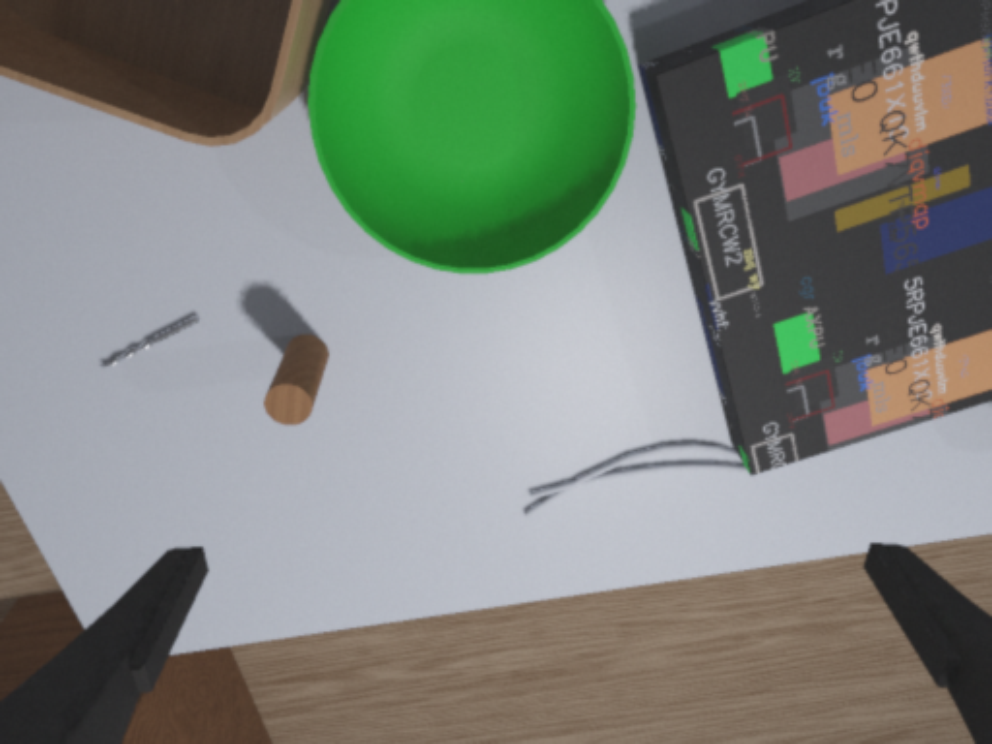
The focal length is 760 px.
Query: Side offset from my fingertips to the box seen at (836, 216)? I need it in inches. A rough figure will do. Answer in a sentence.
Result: In the left-right direction, the box seen at (836, 216) is displaced from the claw by 7 inches to the right.
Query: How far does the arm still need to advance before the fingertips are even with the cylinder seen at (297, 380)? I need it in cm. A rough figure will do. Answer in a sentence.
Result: Only counting the approach direction, the cylinder seen at (297, 380) is forward of the fingertip plane by 28 centimetres.
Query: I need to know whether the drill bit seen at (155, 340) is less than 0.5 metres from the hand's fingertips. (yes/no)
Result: yes
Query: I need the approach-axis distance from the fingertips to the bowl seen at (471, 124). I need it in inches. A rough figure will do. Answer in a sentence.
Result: Only counting the approach direction, the bowl seen at (471, 124) is forward of the fingertip plane by 13 inches.
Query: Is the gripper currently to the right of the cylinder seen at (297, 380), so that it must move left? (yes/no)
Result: yes
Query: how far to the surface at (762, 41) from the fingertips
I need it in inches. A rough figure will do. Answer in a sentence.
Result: The surface at (762, 41) is located 13 inches from the end effector's fingertips.
